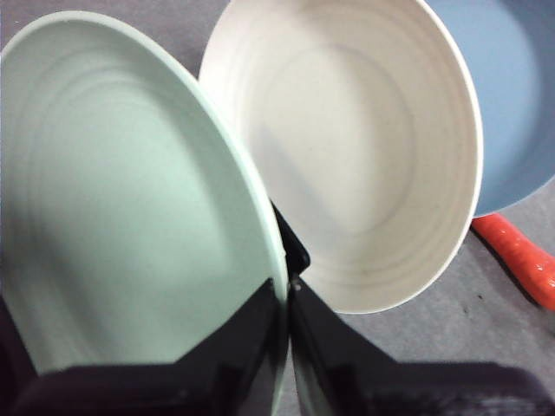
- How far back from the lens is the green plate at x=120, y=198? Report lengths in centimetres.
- 16.2 cm.
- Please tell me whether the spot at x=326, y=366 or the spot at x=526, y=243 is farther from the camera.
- The spot at x=526, y=243.
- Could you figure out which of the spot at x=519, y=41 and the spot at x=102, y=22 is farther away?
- The spot at x=519, y=41.
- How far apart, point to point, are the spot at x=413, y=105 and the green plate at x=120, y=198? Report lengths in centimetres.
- 14.7 cm.
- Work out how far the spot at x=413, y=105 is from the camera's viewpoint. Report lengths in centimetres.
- 20.1 cm.
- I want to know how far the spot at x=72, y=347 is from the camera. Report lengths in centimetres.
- 19.9 cm.
